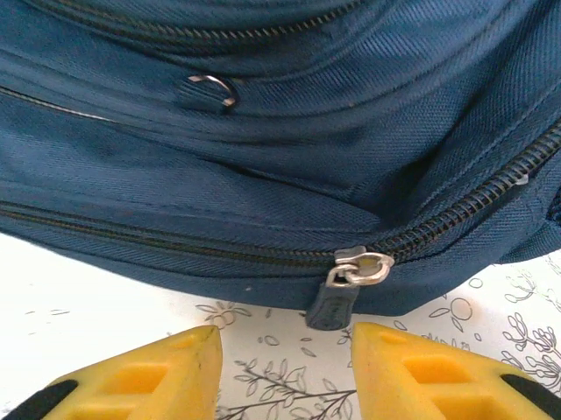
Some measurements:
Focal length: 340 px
Seen from the camera, point x=267, y=358 lies at a depth of 12 centimeters.
Point x=440, y=147 lies at roughly 8 centimeters from the camera.
Point x=440, y=147 and point x=267, y=358 sit about 9 centimeters from each other.
Between point x=349, y=279 and point x=332, y=381, the lens is nearest to point x=349, y=279.
The photo places point x=52, y=164 at a depth of 9 centimeters.
From the viewpoint of this photo, point x=458, y=360 is 7 centimeters away.
